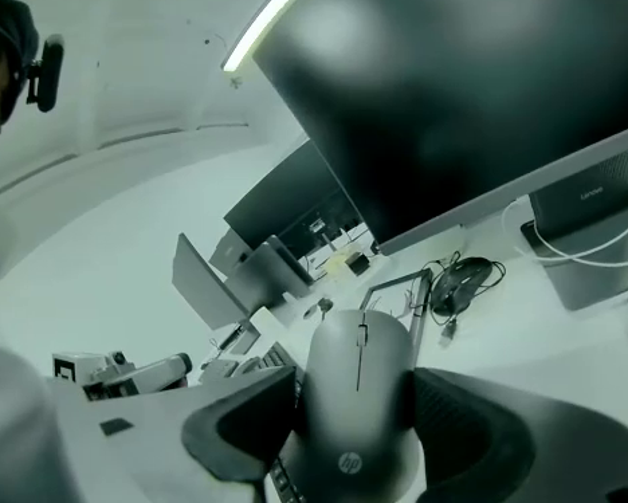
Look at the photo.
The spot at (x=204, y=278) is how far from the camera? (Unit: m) Close to 0.633 metres.
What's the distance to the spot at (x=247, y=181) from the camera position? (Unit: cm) Looks like 288.3 centimetres.
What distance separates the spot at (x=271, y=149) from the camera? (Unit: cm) It's about 356.6 centimetres away.
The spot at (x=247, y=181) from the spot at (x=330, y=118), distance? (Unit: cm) approx 298.9 centimetres
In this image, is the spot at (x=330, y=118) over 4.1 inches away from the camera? Yes.
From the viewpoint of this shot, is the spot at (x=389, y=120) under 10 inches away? Yes.
